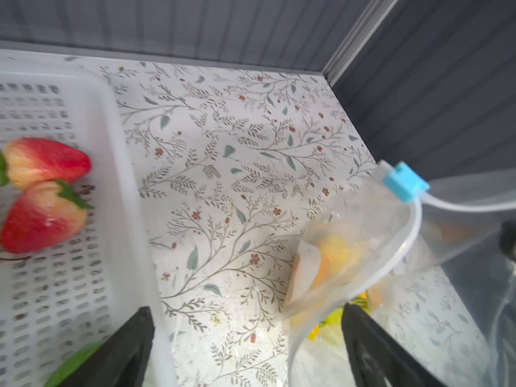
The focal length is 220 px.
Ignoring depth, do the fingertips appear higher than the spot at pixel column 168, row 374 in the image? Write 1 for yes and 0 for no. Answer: 1.
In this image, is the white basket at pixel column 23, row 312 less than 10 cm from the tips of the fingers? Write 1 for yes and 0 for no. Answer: 0
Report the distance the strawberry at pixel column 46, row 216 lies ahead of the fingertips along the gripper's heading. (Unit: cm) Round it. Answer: About 12 cm.
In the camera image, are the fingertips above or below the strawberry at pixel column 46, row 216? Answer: Below.
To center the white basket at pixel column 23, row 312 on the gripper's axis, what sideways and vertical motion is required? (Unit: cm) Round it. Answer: 22 cm left; 11 cm down.
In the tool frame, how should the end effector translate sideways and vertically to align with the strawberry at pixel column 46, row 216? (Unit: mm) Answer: 194 mm left; 25 mm down.
